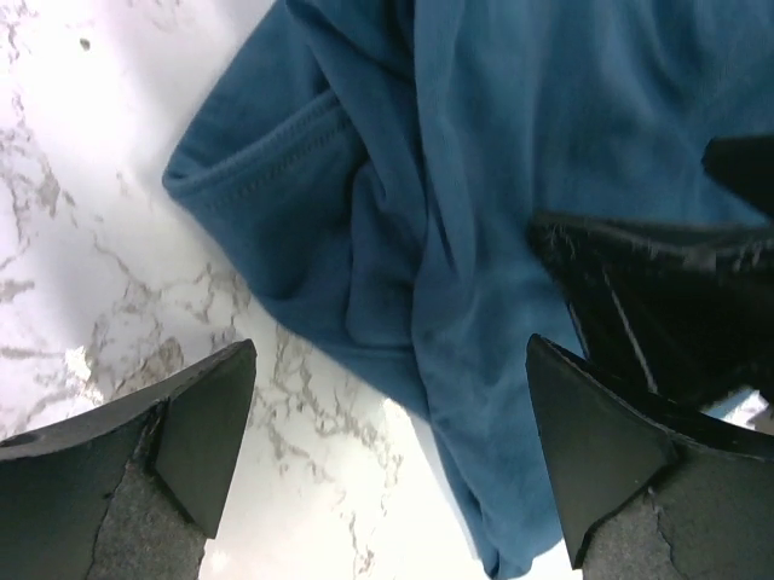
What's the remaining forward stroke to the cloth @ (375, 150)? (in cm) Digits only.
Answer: 4.0
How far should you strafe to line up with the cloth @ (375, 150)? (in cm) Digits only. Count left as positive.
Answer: +0.4
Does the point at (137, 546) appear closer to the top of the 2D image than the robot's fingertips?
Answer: no
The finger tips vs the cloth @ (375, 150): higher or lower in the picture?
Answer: lower
